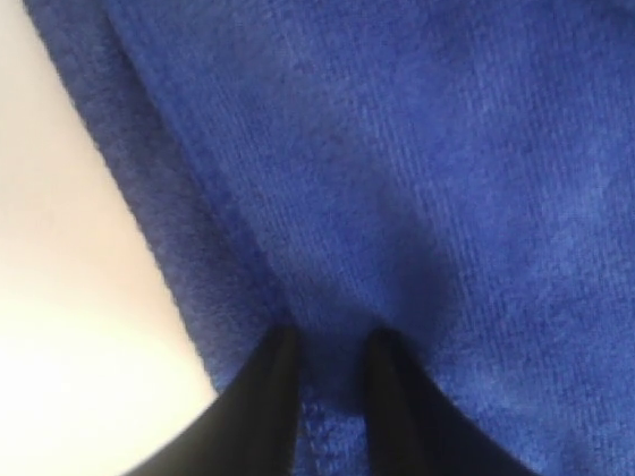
Question: What's farther from the viewpoint: the towel located at (480,179) or the point at (65,305)?
Answer: the point at (65,305)

Question: What's farther from the viewpoint: the point at (125,368) or the point at (460,171)?
Answer: the point at (125,368)

Question: depth of the point at (151,268)
Answer: 122 mm

Question: Estimate how far from the lens the point at (294,261) is.
Answer: 105 mm

